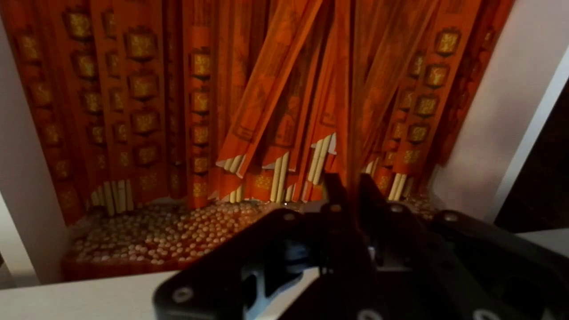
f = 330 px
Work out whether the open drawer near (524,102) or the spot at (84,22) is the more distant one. The open drawer near (524,102) is farther.
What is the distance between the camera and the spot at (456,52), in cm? 23.5 cm or so.
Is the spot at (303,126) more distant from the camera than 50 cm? nope
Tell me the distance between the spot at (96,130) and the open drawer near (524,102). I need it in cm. I get 29.2 cm.
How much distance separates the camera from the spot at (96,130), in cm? Somewhere near 22.5 cm.
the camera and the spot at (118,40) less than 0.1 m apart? nope
